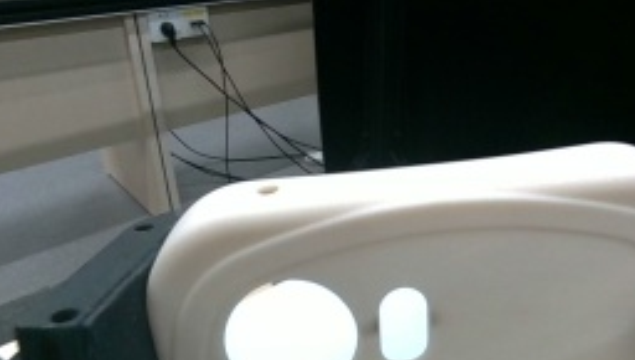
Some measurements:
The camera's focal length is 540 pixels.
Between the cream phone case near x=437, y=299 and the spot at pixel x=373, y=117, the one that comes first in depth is the cream phone case near x=437, y=299.
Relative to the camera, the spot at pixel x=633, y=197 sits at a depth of 72 mm.
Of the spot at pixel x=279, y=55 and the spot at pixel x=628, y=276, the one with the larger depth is the spot at pixel x=279, y=55.
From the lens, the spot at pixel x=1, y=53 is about 1425 mm away.
